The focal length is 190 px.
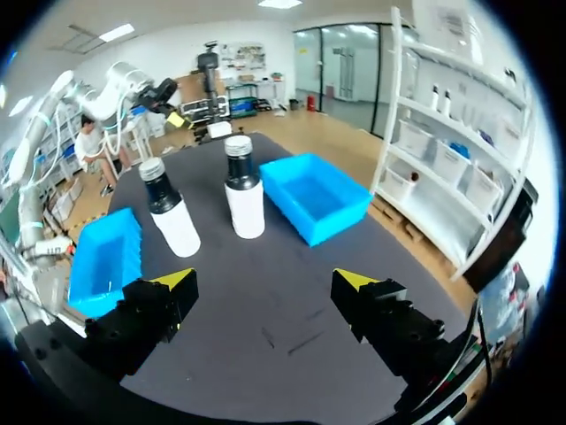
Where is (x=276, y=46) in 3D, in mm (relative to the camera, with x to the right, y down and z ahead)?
(95, -3979, 3357)

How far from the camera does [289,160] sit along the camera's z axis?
486mm

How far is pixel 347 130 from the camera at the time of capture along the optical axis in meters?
3.063

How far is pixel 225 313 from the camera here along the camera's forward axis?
0.261m

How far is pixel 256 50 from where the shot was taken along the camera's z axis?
10.720 feet

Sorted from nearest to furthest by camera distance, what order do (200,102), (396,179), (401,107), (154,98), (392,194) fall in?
1. (154,98)
2. (396,179)
3. (392,194)
4. (401,107)
5. (200,102)

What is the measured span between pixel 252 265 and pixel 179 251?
0.143m

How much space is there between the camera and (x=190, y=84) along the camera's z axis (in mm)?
2980

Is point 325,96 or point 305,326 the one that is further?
point 325,96

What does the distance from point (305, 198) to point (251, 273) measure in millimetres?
233

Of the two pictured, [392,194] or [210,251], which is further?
[392,194]

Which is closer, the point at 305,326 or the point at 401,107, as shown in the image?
the point at 305,326

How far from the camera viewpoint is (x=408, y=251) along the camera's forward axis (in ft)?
1.078

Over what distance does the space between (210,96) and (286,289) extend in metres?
2.597

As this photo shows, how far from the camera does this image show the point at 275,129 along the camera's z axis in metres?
3.012

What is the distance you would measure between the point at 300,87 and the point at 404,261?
5.020 metres

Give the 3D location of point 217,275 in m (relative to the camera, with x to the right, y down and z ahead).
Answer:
(-0.098, 0.124, 0.313)

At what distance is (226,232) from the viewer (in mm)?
391

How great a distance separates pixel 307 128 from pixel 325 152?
3.018 feet

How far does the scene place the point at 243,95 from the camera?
12.293ft

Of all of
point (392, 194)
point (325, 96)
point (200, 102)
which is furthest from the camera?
point (325, 96)

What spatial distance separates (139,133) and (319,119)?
3339 millimetres

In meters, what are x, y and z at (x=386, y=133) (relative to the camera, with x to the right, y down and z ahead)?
(0.914, -0.591, 1.208)
